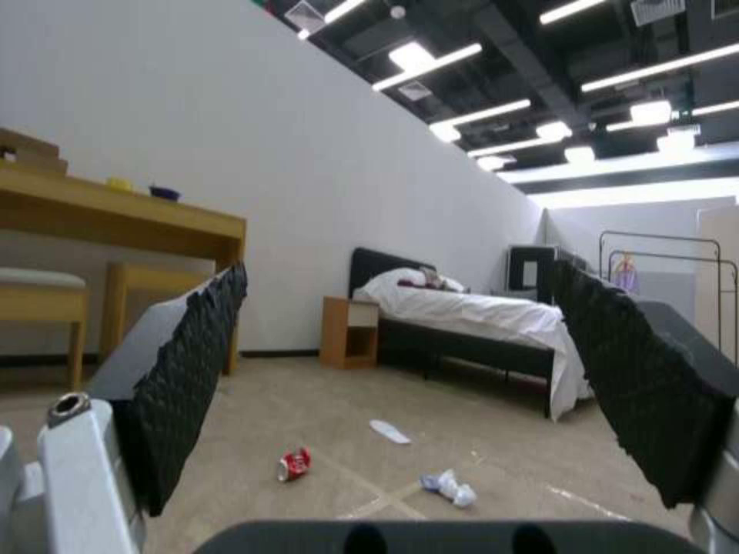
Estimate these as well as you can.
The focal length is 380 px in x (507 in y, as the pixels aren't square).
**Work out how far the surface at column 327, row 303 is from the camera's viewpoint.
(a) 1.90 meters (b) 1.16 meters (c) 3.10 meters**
(c) 3.10 meters

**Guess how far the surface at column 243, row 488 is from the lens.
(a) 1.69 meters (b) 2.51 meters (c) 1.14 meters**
(c) 1.14 meters

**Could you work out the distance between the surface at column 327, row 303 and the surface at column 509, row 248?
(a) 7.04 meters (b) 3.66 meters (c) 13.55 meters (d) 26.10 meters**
(b) 3.66 meters

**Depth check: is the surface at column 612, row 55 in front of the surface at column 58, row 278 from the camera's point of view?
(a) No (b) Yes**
(a) No

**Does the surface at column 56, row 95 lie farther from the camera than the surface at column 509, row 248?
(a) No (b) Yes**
(a) No

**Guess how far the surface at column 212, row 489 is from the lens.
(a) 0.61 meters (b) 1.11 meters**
(b) 1.11 meters

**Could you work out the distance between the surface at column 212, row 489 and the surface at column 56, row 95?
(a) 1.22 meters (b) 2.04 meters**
(b) 2.04 meters

